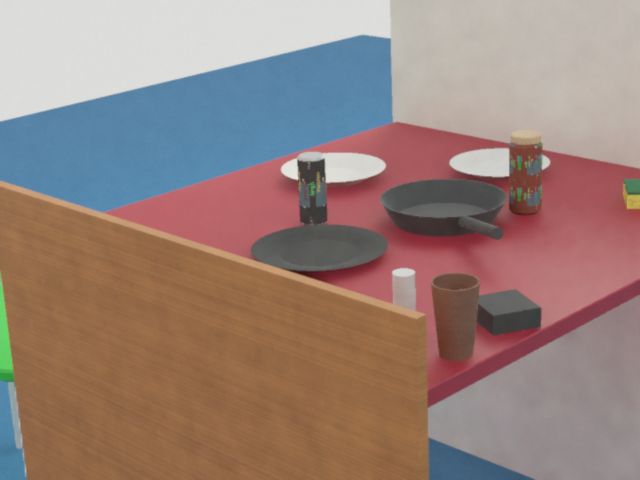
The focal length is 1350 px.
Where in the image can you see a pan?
(445, 205)

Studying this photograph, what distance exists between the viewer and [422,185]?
266.1 cm

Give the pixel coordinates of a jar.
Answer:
[525, 172]

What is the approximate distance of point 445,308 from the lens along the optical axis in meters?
1.933

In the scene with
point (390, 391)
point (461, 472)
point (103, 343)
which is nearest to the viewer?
point (390, 391)

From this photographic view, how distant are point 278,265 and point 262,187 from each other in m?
0.513

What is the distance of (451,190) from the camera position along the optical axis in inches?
104.69

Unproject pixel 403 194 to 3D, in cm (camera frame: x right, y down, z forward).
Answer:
(16.3, -8.9, 263.9)

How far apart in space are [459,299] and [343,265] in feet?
1.424

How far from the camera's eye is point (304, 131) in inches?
255.96

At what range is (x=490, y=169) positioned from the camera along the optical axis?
9.380 feet

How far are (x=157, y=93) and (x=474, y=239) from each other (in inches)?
202.62

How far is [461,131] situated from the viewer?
3153mm

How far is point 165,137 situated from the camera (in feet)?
21.344

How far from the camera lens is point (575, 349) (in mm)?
3086

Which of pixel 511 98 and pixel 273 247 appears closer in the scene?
pixel 273 247

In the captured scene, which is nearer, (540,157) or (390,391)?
(390,391)

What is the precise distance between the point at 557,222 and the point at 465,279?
1.983ft

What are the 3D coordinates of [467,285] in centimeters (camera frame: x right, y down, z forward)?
(21.5, 6.6, 197.8)
